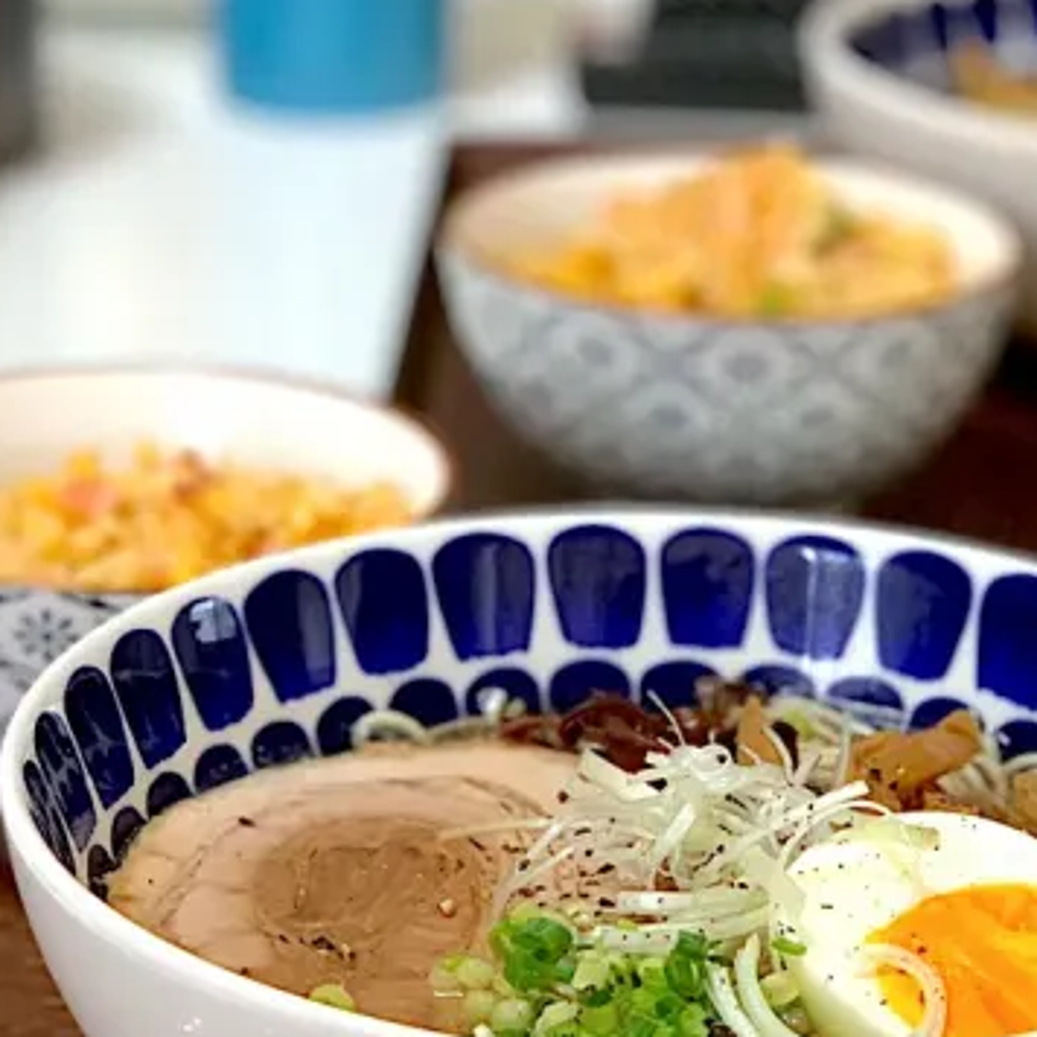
A string stretched from the point at (x=782, y=659) to the sliced chashu pork seen at (x=345, y=866) would measure 4 inches.
Depth comparison of the sliced chashu pork and the point at (x=551, y=452): the farther is the point at (x=551, y=452).
Measured from the camera, the point at (x=782, y=659) is 32 inches away.
The estimated depth of the point at (x=837, y=653) from the camera is 32 inches.
The camera is separated from the point at (x=685, y=633) by 32 inches.
A string stretched from the point at (x=551, y=452) to the point at (x=837, y=653) would measure 8 inches.
